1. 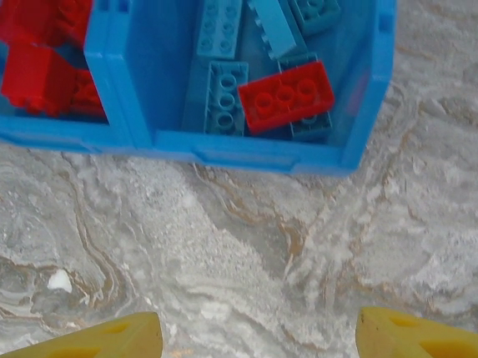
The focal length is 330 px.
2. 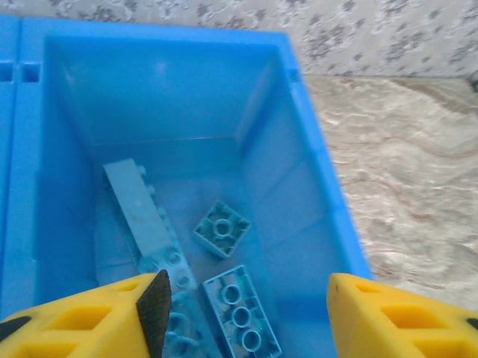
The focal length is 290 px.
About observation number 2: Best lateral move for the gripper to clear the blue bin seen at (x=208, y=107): right.
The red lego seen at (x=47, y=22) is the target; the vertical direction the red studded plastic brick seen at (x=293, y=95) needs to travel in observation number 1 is up.
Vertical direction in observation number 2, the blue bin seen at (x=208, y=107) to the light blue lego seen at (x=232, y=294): down.
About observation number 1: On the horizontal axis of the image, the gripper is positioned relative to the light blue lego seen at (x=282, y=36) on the left.
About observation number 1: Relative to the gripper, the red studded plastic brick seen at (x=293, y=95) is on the right.
